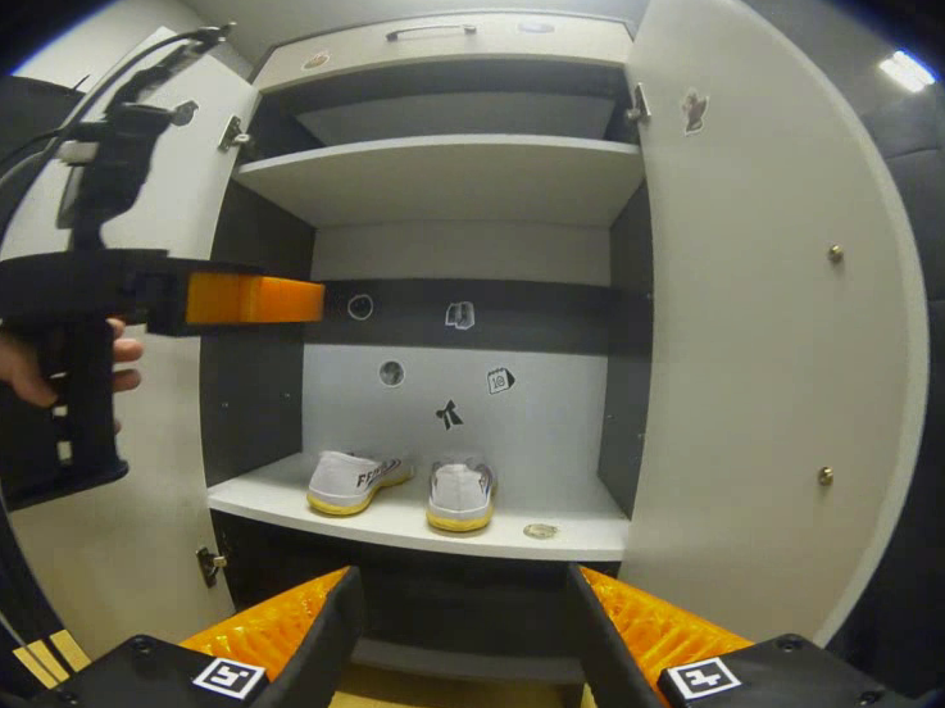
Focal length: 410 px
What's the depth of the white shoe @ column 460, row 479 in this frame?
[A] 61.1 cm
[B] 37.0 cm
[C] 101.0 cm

[B]

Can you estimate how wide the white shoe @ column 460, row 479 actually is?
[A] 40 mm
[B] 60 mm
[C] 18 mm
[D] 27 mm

[B]

